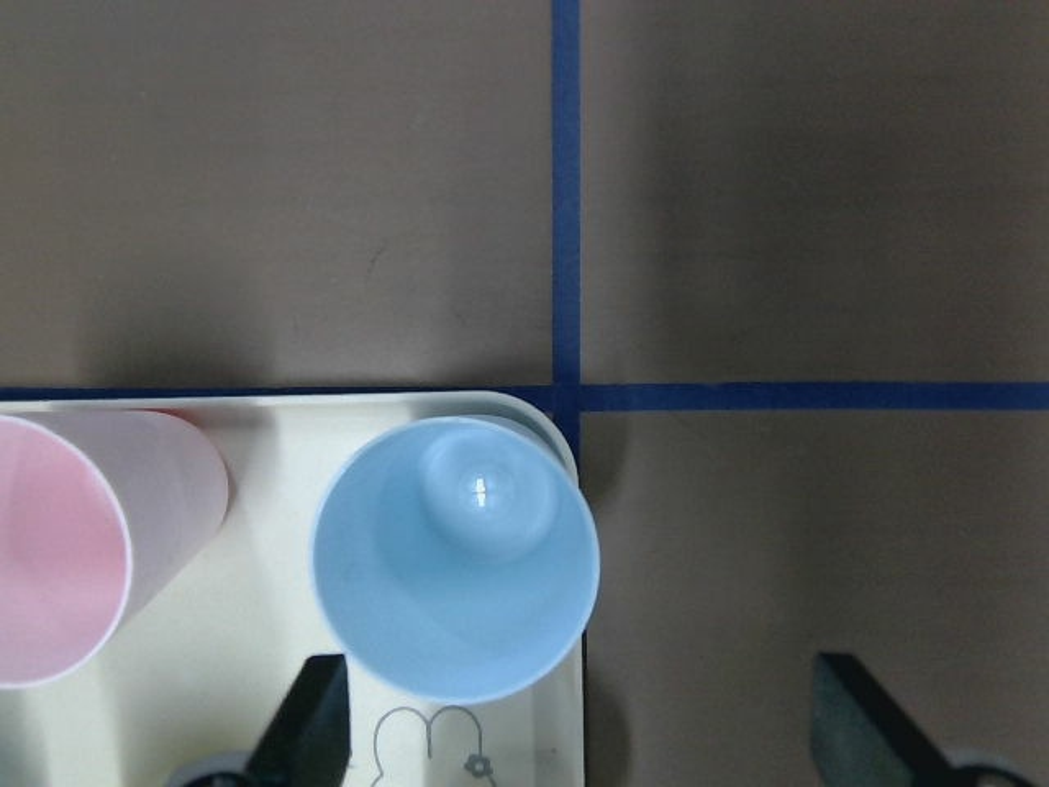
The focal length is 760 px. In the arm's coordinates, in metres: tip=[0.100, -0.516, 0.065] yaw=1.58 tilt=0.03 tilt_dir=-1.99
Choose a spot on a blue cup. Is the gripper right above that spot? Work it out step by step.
Blue cup: at (456, 561)
Going straight down, the gripper lands at: (583, 628)
Gap right in the image ≈ -0.036 m
Gap up in the image ≈ 0.003 m
Image right, in the arm's axes = (cos(yaw), sin(yaw)) = (cos(1.58), sin(1.58)) = (-0.009, 1.000)
Image up, in the arm's axes = (-sin(yaw), cos(yaw)) = (-1.000, -0.009)
Move = gap right * image right + gap up * image up = -0.036 * (-0.009, 1.000) + 0.003 * (-1.000, -0.009) = (-0.003, -0.036) m
Goal = tip + move = (0.100, -0.516) + (-0.003, -0.036) = (0.097, -0.552) m
Length of the move = sqrt((-0.003)^2 + (-0.036)^2) = 0.036 m
Lined up (within 0.02 m)? 0.036 >= 0.02, so no
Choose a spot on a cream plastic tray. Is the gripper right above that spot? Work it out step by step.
Cream plastic tray: at (187, 684)
Going straight down, the gripper lands at: (583, 628)
Gap right in the image ≈ -0.126 m
Gap up in the image ≈ -0.041 m
Image right, in the arm's axes = (cos(yaw), sin(yaw)) = (cos(1.58), sin(1.58)) = (-0.009, 1.000)
Image up, in the arm's axes = (-sin(yaw), cos(yaw)) = (-1.000, -0.009)
Move = gap right * image right + gap up * image up = -0.126 * (-0.009, 1.000) + (-0.041) * (-1.000, -0.009) = (0.042, -0.126) m
Goal = tip + move = (0.100, -0.516) + (0.042, -0.126) = (0.142, -0.642) m
Length of the move = sqrt(0.042^2 + (-0.126)^2) = 0.133 m
Lined up (within 0.02 m)? 0.133 >= 0.02, so no
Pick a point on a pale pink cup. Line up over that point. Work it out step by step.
Pale pink cup: at (115, 495)
Going straight down, the gripper lands at: (583, 628)
Gap right in the image ≈ -0.112 m
Gap up in the image ≈ 0.034 m
Image right, in the arm's axes = (cos(yaw), sin(yaw)) = (cos(1.58), sin(1.58)) = (-0.009, 1.000)
Image up, in the arm's axes = (-sin(yaw), cos(yaw)) = (-1.000, -0.009)
Move = gap right * image right + gap up * image up = -0.112 * (-0.009, 1.000) + 0.034 * (-1.000, -0.009) = (-0.033, -0.112) m
Goal = tip + move = (0.100, -0.516) + (-0.033, -0.112) = (0.067, -0.628) m
Length of the move = sqrt((-0.033)^2 + (-0.112)^2) = 0.117 m
Lined up already (within 0.02 m)? 0.117 >= 0.02, so no
